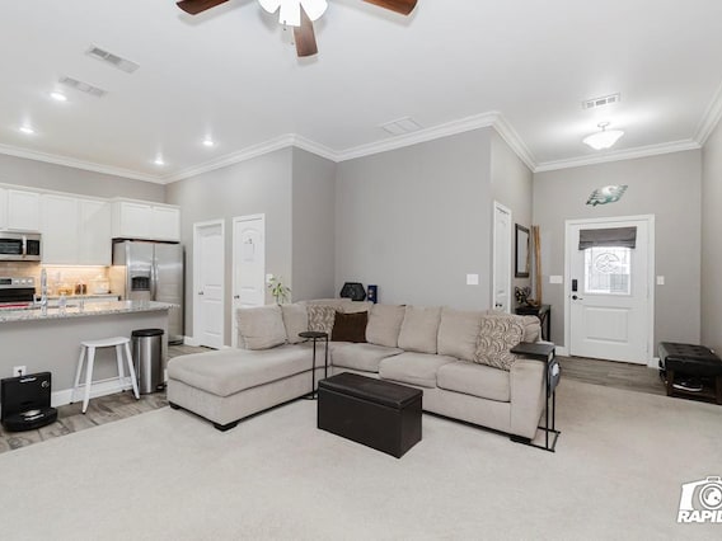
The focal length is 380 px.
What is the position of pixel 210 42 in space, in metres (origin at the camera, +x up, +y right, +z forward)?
(1.82, -1.21, 2.97)

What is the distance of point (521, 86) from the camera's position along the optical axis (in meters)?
3.78

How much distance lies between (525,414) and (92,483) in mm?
3091

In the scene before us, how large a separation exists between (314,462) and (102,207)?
5.84 metres

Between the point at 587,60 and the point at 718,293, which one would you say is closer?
the point at 587,60

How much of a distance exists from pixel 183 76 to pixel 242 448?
333 centimetres

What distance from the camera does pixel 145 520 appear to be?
6.54 ft

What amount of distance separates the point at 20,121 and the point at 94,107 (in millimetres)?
1245

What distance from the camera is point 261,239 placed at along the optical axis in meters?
5.45

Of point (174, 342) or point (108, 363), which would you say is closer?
point (108, 363)

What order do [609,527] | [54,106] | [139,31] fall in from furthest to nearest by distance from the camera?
[54,106] > [139,31] > [609,527]

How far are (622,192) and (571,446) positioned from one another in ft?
14.4

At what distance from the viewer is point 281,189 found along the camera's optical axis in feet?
17.0

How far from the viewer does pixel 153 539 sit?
1.85 m

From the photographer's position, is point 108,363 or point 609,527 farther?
point 108,363

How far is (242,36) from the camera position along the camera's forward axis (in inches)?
114

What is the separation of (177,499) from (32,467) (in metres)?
1.18

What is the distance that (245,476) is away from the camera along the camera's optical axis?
96.4 inches

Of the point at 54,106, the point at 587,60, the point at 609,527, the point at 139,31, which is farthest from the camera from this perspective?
the point at 54,106

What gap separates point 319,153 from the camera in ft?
18.1

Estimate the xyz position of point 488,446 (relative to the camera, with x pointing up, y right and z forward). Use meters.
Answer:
(-1.38, 0.99, 3.01)

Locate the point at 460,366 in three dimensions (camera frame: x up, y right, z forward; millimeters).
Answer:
(-872, 897, 3490)

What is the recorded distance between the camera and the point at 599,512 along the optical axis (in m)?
2.22
